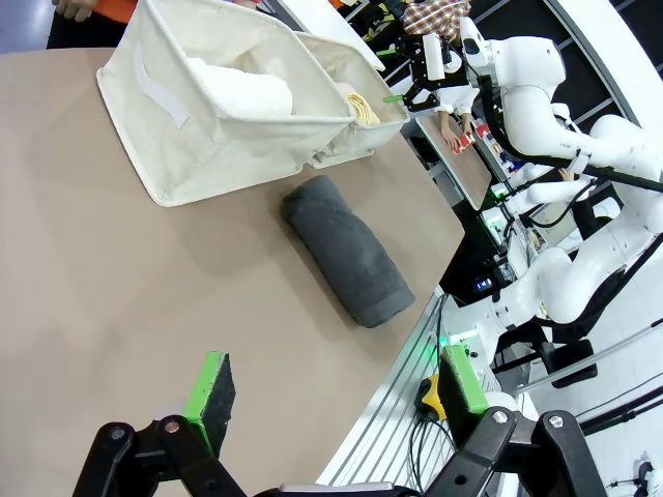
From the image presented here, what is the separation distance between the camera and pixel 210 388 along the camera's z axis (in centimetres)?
11.1

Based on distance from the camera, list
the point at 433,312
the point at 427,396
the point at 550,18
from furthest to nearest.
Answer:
the point at 550,18 → the point at 433,312 → the point at 427,396

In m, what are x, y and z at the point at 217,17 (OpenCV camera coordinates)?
(-0.154, -0.322, 0.424)

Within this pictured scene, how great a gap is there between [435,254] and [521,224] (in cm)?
195.8

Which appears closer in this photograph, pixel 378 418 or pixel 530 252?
pixel 378 418

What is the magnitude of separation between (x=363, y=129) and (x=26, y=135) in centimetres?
49.2

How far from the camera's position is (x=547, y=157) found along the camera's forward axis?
582 mm

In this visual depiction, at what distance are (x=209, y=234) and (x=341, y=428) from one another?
26.6 centimetres

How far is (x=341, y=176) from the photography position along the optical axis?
0.685 m

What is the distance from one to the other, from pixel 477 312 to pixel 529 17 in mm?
3988

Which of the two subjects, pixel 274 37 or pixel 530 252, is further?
pixel 530 252

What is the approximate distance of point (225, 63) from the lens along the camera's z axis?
20.17 inches

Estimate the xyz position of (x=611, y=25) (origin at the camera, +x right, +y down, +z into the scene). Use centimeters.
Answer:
(291.2, -237.4, 255.1)

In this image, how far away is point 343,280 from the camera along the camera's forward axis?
47.3cm

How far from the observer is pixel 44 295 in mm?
240

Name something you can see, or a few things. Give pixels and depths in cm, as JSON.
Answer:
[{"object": "dark grey towel", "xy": [347, 265], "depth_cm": 46.7}, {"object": "white towel", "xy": [249, 90], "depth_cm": 45.1}]

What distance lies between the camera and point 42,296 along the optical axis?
239 millimetres

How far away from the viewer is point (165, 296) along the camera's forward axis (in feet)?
1.071
